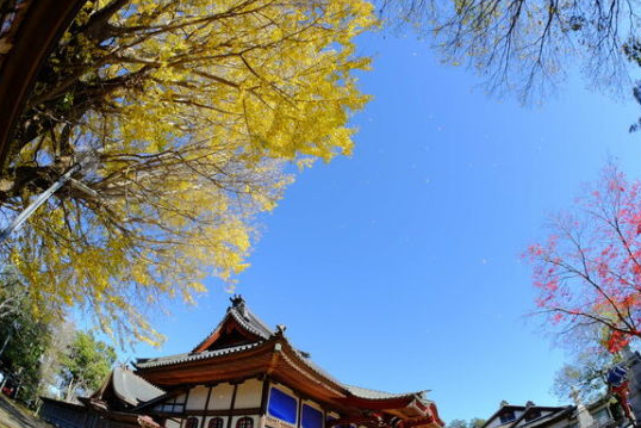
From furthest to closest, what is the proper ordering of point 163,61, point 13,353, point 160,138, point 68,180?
point 13,353 → point 68,180 → point 160,138 → point 163,61

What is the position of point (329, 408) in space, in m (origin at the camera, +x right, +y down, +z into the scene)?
(0.38, 7.84, 13.53)

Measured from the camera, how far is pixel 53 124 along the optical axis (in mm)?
6110

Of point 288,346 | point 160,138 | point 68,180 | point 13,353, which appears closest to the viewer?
point 160,138

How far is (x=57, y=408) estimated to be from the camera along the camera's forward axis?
21013 millimetres

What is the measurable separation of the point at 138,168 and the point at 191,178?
909 mm

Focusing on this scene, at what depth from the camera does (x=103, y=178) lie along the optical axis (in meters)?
7.16

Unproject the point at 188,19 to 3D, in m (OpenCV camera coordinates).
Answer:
(-1.78, -2.64, 5.06)

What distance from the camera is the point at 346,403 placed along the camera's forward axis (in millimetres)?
12627

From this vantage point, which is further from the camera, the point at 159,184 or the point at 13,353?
the point at 13,353

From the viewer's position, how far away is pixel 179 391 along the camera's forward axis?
13541mm

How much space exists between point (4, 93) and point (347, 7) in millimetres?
3761

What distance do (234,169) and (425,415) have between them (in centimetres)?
1227

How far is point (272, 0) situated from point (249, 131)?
168 cm

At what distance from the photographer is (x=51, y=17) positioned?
286cm

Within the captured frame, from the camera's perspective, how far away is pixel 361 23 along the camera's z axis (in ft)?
15.5

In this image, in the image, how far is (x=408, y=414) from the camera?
1249 centimetres

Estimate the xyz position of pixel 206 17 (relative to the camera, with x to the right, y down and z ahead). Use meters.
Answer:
(-1.43, -2.48, 4.69)

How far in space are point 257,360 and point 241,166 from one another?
21.5 feet

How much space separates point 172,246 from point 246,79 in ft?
13.8

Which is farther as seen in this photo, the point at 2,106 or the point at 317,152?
the point at 317,152

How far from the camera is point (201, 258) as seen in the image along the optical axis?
768cm

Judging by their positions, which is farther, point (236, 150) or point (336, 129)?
point (236, 150)
